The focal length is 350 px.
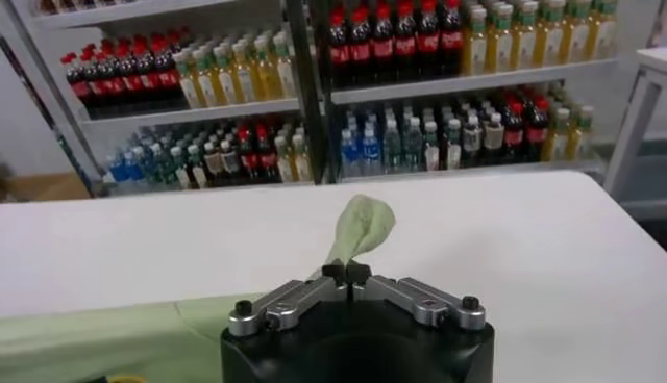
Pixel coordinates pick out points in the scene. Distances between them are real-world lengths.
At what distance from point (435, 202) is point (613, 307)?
0.212 meters

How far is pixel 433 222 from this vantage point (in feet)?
1.396

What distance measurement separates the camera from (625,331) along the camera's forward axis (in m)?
0.282

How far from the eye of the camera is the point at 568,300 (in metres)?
0.312

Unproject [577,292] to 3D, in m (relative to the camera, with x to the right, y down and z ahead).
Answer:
(0.222, 0.090, 0.316)

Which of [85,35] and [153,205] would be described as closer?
[153,205]

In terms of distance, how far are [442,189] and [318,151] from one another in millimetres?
803

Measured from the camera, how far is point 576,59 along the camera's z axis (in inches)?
41.59

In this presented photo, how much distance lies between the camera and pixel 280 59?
3.817 feet

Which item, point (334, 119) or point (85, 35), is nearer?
point (334, 119)

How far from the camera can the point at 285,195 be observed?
0.512 m

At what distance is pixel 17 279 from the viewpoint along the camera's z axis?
0.432 meters

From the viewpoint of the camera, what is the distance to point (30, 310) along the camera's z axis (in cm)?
38.4

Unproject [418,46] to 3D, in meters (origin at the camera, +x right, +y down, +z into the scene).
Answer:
(0.260, -0.477, 1.100)

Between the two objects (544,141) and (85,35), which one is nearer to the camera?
(544,141)

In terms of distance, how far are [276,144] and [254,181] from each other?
0.192 metres

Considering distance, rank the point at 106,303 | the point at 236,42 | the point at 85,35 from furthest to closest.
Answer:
the point at 85,35, the point at 236,42, the point at 106,303

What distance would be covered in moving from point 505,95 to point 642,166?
1155 mm

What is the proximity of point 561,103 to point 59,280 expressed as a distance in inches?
54.28

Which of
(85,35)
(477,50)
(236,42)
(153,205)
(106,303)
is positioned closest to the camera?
(106,303)

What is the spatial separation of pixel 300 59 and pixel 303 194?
68.2 cm

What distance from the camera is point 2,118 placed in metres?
2.058

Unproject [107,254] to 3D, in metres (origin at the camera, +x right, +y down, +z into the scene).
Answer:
(-0.300, 0.077, 0.449)
